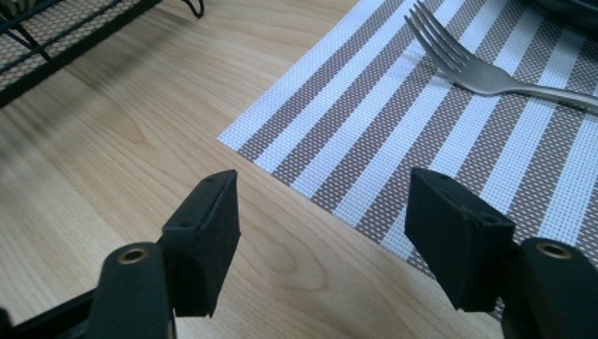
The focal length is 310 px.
> The surface at (30, 219) is how far from the camera in millimetres? Answer in a sentence.
In this image, the depth of the surface at (30, 219) is roughly 142 mm.
> How much further from the lens than the surface at (499, 206) is the surface at (102, 60) in millimetres? Answer in a sentence.
Behind the surface at (499, 206), at a greater camera distance, sits the surface at (102, 60), by 82 mm.
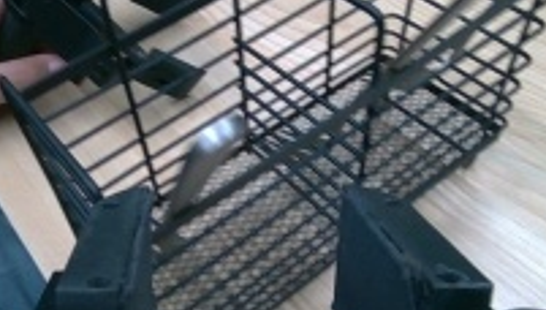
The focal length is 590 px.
> The surface at (180, 153) is how far from the camera in millimetres? Answer in a sentence.
In this image, the depth of the surface at (180, 153) is roughly 345 mm.
